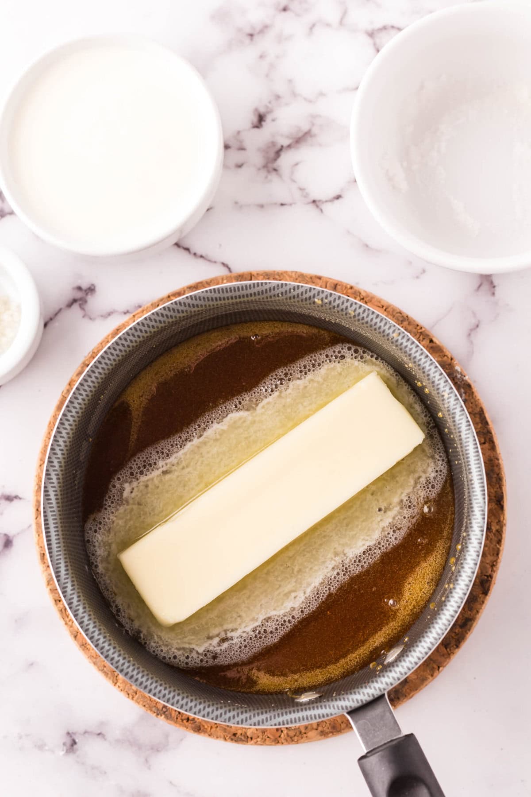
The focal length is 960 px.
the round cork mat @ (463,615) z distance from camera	36.4 cm
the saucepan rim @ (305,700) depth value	36.0 cm
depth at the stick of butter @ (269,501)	36.6 cm
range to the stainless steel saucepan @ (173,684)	35.2 cm
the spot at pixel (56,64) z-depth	37.8 cm
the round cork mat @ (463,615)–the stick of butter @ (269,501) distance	8.6 cm
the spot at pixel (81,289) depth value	39.2 cm
